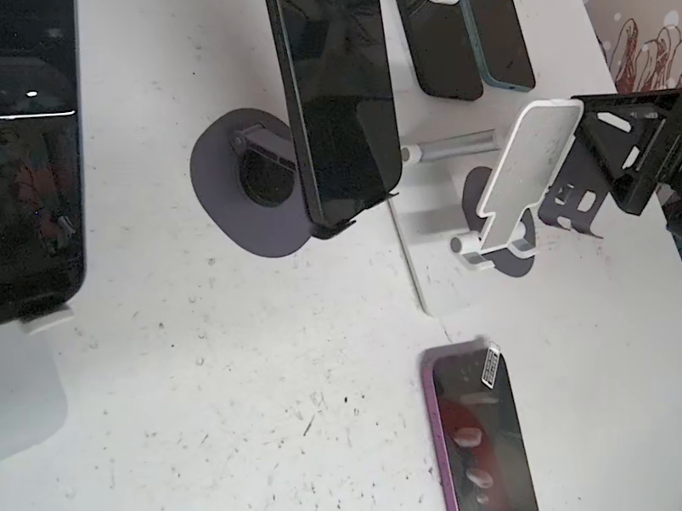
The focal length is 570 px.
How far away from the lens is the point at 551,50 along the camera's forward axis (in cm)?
58.3

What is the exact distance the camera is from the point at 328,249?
34.7cm

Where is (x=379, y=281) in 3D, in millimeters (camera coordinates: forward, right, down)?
(363, 24, 14)

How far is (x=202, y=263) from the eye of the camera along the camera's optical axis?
0.979 ft

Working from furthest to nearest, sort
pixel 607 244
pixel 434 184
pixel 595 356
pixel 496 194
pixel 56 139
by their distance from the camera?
pixel 607 244, pixel 595 356, pixel 434 184, pixel 496 194, pixel 56 139

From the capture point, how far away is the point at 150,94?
30.6 centimetres

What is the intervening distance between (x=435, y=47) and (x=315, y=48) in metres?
0.235

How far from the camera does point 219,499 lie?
0.892 ft

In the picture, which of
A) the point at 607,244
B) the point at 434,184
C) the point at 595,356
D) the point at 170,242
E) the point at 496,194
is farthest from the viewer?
the point at 607,244

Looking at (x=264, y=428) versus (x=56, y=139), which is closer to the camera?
(x=56, y=139)

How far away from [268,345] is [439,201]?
0.569 feet

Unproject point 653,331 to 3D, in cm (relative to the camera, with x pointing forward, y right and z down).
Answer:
(53.8, 29.3, 6.5)

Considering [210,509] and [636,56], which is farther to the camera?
[636,56]

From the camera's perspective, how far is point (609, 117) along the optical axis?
1.103ft

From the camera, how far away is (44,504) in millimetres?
233

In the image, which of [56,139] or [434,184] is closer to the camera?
[56,139]

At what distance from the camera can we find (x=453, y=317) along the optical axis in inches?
15.47

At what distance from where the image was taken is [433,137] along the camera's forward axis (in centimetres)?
43.3

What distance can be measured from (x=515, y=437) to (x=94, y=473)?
25.7 cm

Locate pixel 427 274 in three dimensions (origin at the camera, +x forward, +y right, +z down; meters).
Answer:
(0.384, 0.058, 0.011)

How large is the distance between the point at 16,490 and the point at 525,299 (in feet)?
1.137

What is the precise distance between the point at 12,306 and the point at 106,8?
18.5 cm

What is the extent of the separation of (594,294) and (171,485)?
38.4cm
